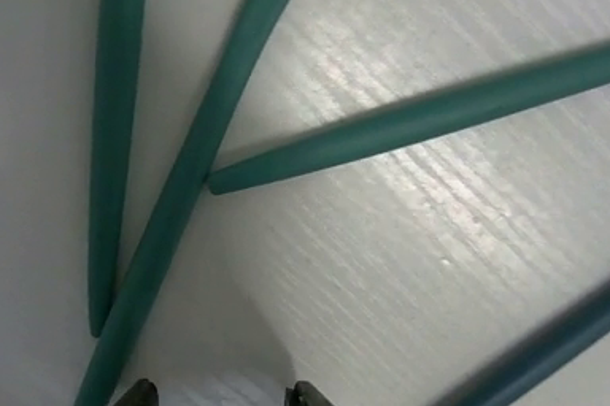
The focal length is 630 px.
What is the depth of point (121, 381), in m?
0.154
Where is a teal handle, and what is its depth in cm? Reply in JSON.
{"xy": [191, 181], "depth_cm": 13.5}
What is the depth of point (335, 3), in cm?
12.3
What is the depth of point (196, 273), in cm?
14.4
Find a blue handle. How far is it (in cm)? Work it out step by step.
Position in the image: (572, 332)
Endpoints: (556, 317), (581, 352)
Span in pixels = √((581 - 556)² + (352 - 317)²) = 43 px
Real span ≈ 1.0 cm
Distance = focal length · real span / span in pixels = 630 · 1.0 / 43 = 14.7 cm
